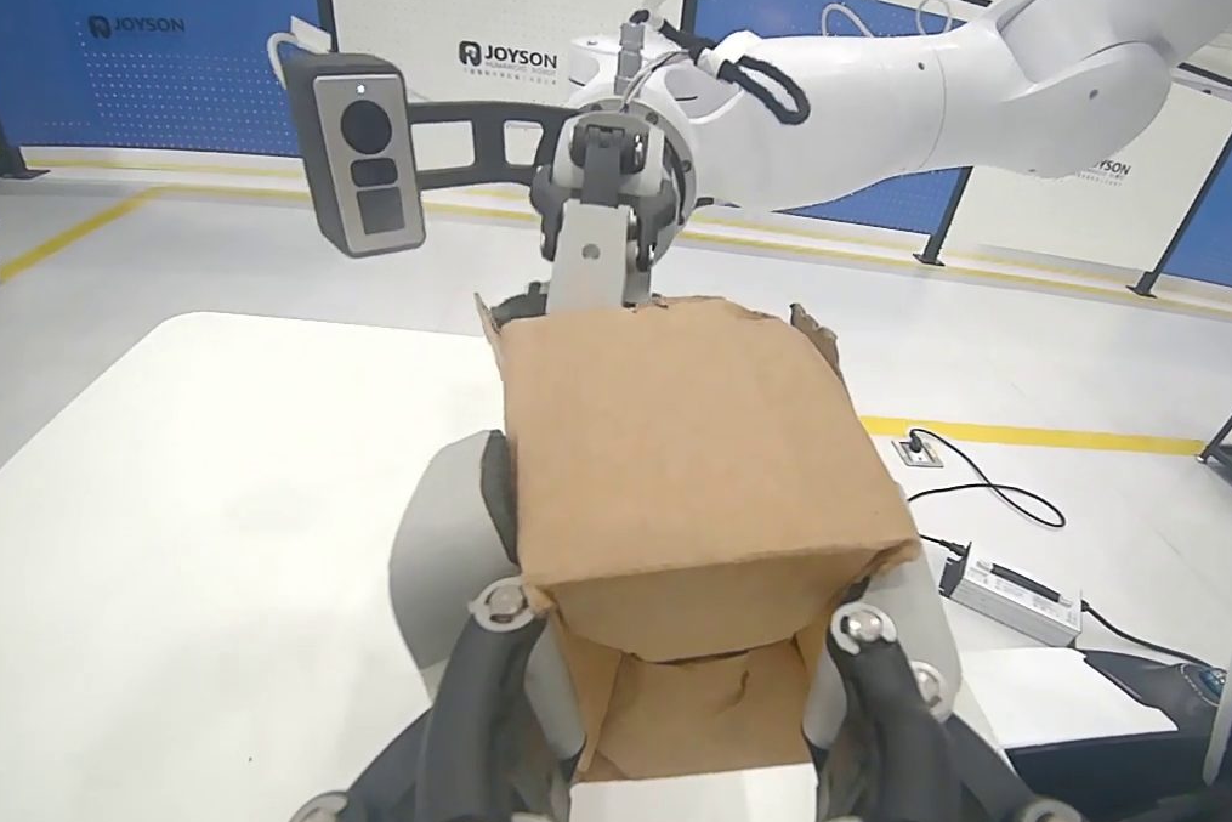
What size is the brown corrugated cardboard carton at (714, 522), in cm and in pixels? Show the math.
Real size ≈ 10.3 cm
Opposite edges: (686, 300), (745, 766)
Size in the image = √((745 − 686)² + (766 − 300)²) = 470 px
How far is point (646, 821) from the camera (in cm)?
25.5
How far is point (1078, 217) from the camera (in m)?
3.10
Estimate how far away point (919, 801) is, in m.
0.07
